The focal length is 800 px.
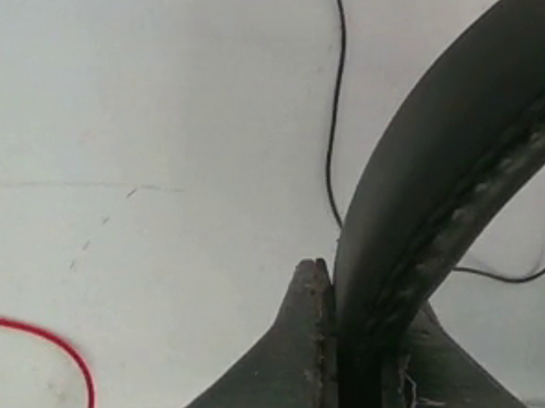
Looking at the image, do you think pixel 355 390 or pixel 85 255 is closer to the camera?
pixel 355 390

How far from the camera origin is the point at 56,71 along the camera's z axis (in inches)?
16.61

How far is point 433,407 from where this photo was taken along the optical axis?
0.082m

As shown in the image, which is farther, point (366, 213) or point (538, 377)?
point (538, 377)

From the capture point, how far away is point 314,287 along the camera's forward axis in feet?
0.423

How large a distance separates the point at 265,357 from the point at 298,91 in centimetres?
36.9

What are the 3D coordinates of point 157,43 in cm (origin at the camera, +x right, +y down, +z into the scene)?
(-6.0, -8.7, 43.9)

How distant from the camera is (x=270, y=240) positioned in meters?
0.440

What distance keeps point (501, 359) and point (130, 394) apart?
217 mm

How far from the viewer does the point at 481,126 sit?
0.287 ft

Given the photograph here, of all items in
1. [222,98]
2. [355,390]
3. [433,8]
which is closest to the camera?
[355,390]

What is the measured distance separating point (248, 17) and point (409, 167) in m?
0.376

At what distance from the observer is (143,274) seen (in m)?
0.419

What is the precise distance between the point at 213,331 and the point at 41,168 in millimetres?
119

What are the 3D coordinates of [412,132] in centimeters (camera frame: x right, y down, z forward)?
(1.8, -0.9, 9.9)

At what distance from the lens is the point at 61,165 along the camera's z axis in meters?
0.416

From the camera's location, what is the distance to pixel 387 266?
0.094m

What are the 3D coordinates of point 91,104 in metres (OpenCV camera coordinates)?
(-0.092, -0.052, 0.425)

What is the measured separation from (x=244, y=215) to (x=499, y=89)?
1.160 ft

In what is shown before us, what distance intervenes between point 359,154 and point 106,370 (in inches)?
7.13

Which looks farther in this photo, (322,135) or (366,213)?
(322,135)

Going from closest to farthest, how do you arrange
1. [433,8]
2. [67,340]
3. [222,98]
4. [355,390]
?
[355,390] < [67,340] < [222,98] < [433,8]

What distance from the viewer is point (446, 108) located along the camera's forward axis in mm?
94
